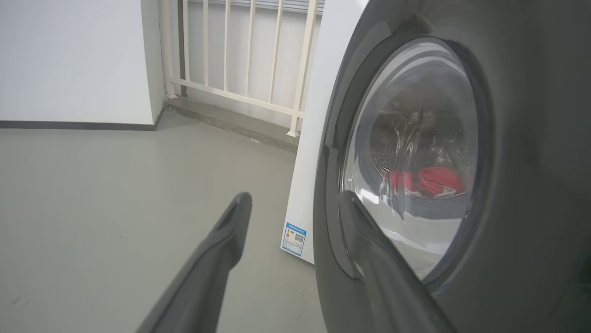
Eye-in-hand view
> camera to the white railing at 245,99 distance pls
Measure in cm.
About 134.3 cm
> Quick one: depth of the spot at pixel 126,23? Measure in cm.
About 112.5 cm
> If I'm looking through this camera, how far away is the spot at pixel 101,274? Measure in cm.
About 55.3 cm
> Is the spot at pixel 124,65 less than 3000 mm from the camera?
Yes
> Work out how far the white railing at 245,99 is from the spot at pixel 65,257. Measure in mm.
About 1052 mm
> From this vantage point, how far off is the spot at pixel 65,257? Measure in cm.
About 57.6 cm
